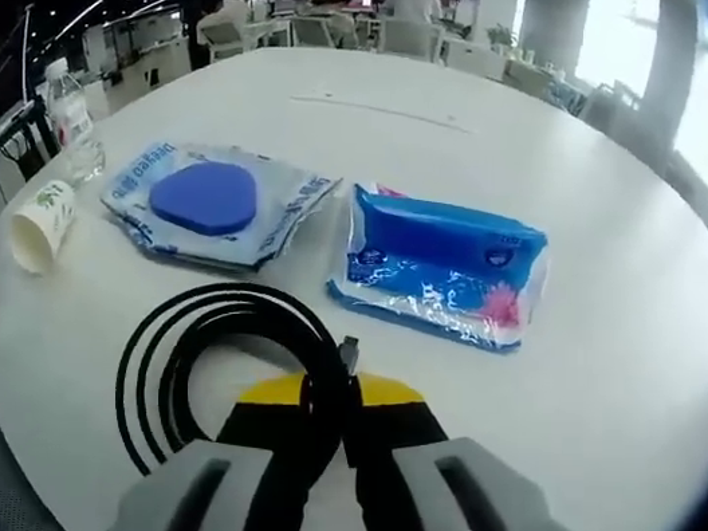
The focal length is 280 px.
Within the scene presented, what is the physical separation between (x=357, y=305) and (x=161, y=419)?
0.427 feet

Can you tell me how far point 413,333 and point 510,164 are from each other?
0.282 metres

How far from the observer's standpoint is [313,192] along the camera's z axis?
0.206m

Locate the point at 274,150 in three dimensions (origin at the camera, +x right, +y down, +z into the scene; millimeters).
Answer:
(-84, -123, 277)

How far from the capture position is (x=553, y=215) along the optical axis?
0.827 feet

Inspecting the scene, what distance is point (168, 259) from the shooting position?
0.177m

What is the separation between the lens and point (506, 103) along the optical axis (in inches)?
20.92

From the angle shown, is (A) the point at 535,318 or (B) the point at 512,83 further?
(B) the point at 512,83

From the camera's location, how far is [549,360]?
150 mm

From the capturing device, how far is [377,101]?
0.399 meters

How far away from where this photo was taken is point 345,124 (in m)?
0.332

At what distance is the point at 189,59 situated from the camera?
8.159ft

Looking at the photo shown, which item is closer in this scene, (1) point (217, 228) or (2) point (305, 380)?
(2) point (305, 380)

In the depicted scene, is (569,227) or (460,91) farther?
(460,91)

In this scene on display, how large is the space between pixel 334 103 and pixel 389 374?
0.387 m

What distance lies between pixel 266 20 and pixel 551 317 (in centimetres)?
346.1

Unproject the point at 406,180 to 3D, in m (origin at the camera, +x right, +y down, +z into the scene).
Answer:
(0.051, -0.080, 0.257)
